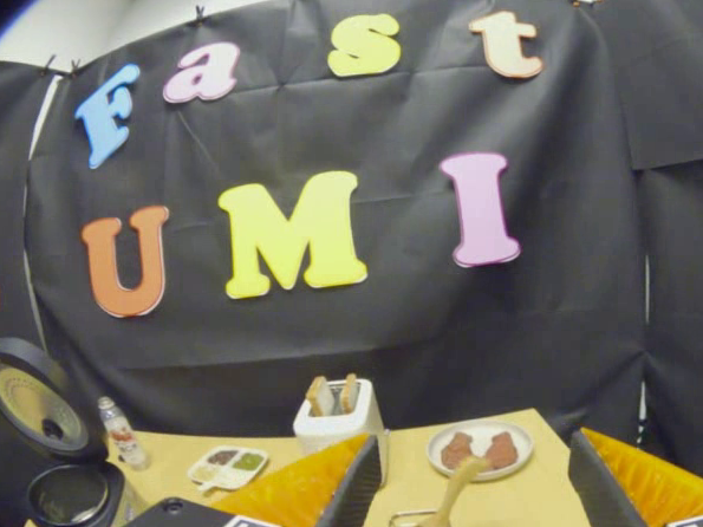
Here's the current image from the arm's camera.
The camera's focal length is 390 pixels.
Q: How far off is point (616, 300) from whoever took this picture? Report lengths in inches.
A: 32.0 inches.
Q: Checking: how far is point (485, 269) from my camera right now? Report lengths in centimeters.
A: 87.3 centimeters.
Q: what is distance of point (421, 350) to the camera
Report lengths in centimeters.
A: 87.9 centimeters.
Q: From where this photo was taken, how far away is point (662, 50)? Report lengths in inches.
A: 24.1 inches.
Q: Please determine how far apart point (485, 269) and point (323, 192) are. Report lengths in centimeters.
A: 45.1 centimeters.
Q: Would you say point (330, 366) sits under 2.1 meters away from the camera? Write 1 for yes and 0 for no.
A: 1
